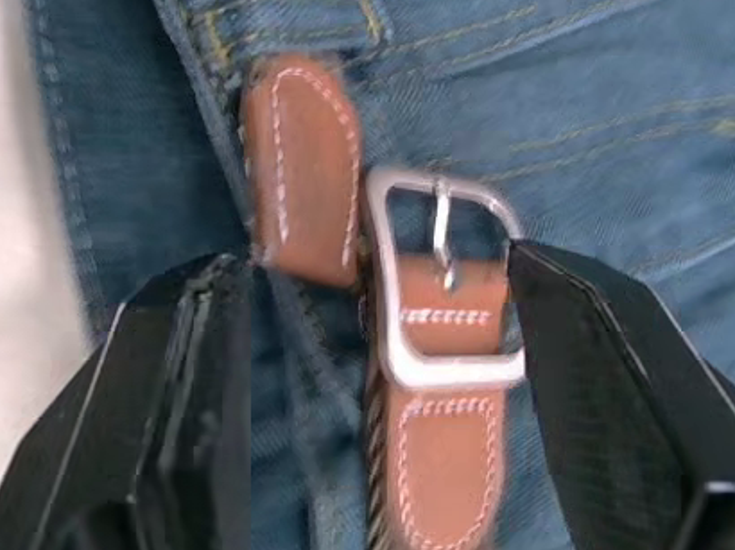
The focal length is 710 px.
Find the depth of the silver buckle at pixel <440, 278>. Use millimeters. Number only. 115
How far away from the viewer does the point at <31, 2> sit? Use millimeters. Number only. 106
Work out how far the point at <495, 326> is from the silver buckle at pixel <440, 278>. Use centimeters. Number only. 1.3
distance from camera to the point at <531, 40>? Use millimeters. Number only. 151
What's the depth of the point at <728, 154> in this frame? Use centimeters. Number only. 17.4
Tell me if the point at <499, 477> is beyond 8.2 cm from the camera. yep
